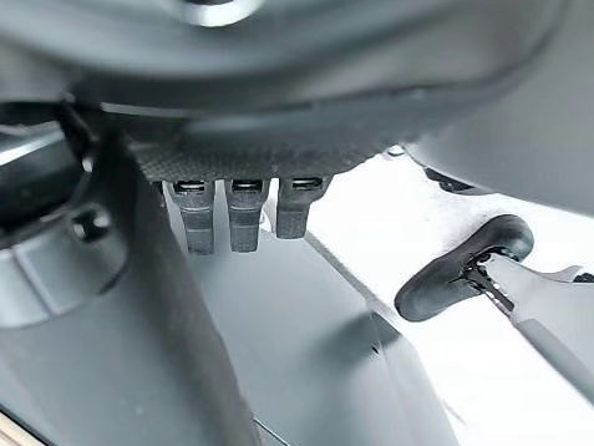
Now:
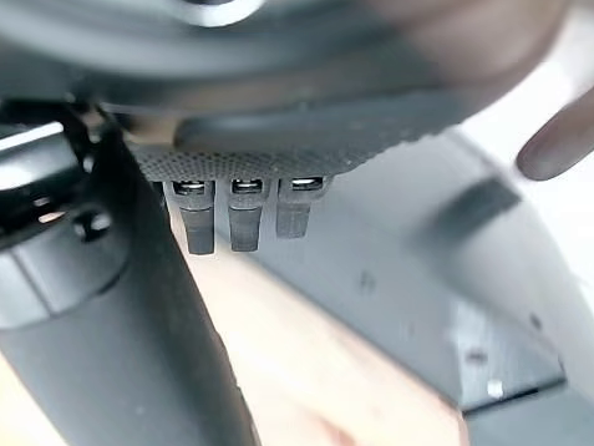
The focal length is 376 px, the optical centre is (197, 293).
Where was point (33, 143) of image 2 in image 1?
moved
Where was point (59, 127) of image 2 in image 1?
moved
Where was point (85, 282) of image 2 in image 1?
moved
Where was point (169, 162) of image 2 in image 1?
on the gripper
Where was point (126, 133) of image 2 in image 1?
on the gripper
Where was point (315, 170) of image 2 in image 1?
on the gripper
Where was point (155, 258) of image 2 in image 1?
on the gripper
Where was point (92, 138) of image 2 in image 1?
on the gripper
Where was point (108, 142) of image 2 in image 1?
on the gripper
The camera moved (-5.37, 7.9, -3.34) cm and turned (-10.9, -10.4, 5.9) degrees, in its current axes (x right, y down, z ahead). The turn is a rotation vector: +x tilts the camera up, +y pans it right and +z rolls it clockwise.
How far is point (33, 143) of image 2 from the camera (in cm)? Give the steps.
In image 1: it moved, so can't triangulate
Depth ≈ 5.6 cm
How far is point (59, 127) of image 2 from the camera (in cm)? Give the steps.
In image 1: it moved, so can't triangulate
Depth ≈ 5.6 cm
